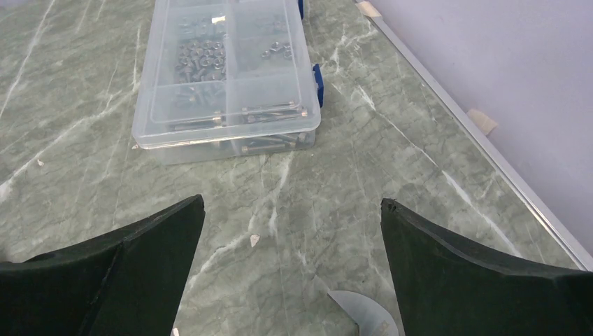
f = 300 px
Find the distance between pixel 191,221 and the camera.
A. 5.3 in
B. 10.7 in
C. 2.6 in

A

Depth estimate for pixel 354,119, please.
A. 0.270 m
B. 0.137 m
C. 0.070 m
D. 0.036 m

A

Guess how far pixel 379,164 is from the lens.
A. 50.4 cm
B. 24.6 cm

B

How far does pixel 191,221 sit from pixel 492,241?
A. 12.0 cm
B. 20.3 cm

B

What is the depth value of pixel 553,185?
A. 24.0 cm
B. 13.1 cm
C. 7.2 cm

A

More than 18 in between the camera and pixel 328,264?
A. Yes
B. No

B

